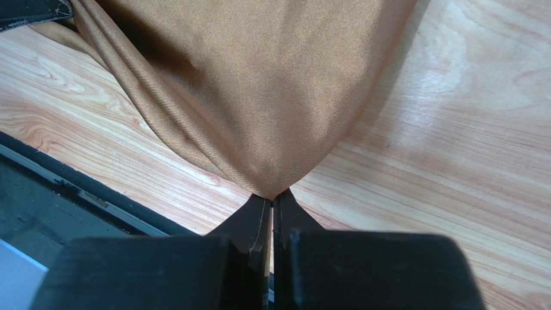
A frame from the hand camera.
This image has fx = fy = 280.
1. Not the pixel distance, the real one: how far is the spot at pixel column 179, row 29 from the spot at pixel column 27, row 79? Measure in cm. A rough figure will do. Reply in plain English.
The spot at pixel column 179, row 29 and the spot at pixel column 27, row 79 sit about 17 cm from each other.
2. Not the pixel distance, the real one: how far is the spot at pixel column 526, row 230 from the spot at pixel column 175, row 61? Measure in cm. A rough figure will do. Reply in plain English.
The spot at pixel column 526, row 230 and the spot at pixel column 175, row 61 sit about 21 cm from each other.
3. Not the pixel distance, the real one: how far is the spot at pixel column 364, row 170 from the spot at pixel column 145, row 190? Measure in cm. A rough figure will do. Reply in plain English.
The spot at pixel column 364, row 170 and the spot at pixel column 145, row 190 sit about 17 cm from each other.
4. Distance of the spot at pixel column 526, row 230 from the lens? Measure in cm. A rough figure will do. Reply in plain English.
From where the picture was taken, the spot at pixel column 526, row 230 is about 14 cm away.
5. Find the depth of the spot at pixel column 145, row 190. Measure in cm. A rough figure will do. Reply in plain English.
The estimated depth of the spot at pixel column 145, row 190 from the camera is 23 cm.
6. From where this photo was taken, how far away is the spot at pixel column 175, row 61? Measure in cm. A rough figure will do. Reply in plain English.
From the lens, the spot at pixel column 175, row 61 is about 17 cm away.
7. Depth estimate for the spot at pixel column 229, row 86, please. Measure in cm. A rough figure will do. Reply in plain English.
The estimated depth of the spot at pixel column 229, row 86 from the camera is 16 cm.
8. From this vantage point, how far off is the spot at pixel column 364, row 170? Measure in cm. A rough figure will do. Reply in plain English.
The spot at pixel column 364, row 170 sits 16 cm from the camera.
